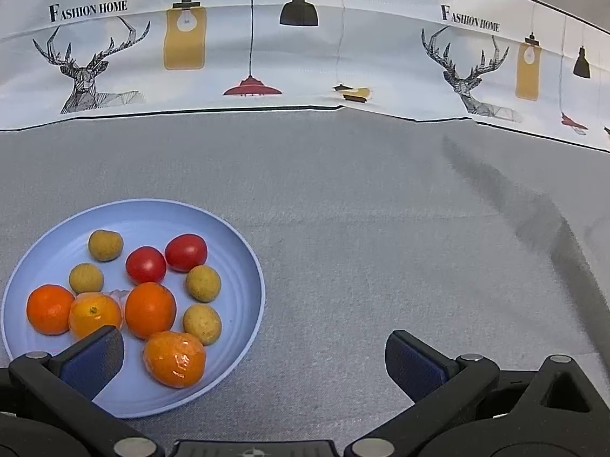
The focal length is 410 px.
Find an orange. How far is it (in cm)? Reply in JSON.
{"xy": [173, 358], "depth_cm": 24.0}
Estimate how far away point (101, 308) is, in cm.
25.4
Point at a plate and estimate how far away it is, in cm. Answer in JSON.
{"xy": [143, 221], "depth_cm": 35.3}
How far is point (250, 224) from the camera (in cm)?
37.2
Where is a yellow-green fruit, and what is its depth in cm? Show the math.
Location: (200, 321)
Edge pixels: (186, 311), (220, 334)
Apparent size = sqrt((220 - 186)^2 + (334 - 311)^2) = 41 px
Real size ≈ 2.8 cm
Distance from the camera = focal length * real size / apparent size = 410 * 2.8 / 41 = 28.0 cm
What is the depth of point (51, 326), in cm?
26.4
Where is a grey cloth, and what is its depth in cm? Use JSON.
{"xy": [512, 248], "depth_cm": 35.9}
